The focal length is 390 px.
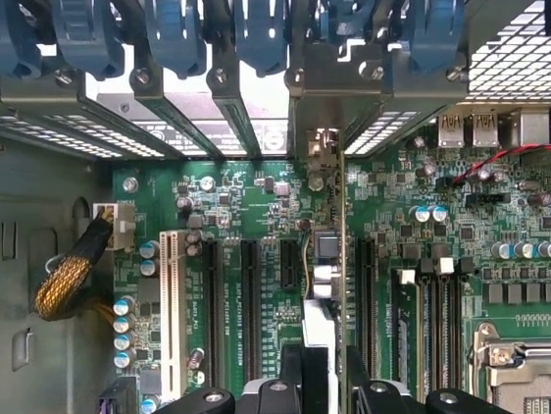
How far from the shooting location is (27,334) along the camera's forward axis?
0.155 meters

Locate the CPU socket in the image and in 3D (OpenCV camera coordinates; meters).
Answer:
(535,375), at (0.140, 0.091, 0.199)

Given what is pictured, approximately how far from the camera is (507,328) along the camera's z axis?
0.673 ft

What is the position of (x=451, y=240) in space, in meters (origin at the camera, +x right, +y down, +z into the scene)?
(0.097, 0.019, 0.208)

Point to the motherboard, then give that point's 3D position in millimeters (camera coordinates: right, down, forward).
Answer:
(241, 194), at (-18, -7, 212)

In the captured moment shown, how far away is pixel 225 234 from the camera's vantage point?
0.693 ft

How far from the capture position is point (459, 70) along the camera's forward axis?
0.100 m

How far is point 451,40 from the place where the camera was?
8.8 cm

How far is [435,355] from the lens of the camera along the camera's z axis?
0.205 meters

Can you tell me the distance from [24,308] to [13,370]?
23mm

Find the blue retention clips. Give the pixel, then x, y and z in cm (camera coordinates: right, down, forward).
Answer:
[177,27], at (-2.2, -4.0, 8.7)

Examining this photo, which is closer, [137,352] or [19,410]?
[19,410]

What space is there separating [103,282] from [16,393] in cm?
6.8

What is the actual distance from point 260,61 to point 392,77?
0.116ft

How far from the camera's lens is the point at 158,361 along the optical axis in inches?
8.22

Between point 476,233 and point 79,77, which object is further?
point 476,233

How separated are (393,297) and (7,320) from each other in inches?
6.91

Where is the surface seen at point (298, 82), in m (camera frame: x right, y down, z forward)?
(0.006, -0.032, 0.101)

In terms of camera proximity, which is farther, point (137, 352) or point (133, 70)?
point (137, 352)

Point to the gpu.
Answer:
[322,268]

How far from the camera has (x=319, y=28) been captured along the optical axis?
0.098 metres
